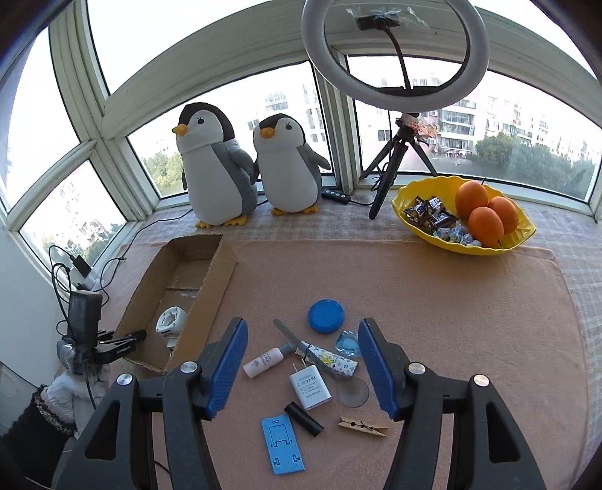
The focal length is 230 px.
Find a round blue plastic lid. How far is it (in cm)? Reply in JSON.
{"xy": [326, 316], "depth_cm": 31.5}
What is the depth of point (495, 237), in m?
0.293
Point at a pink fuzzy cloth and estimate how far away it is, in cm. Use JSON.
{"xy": [433, 302], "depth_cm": 30.2}
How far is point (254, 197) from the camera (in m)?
0.524
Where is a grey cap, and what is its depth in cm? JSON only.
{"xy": [286, 348], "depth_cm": 29.3}
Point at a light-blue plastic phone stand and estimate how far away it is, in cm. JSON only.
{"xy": [283, 443], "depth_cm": 21.6}
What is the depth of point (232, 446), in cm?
22.3
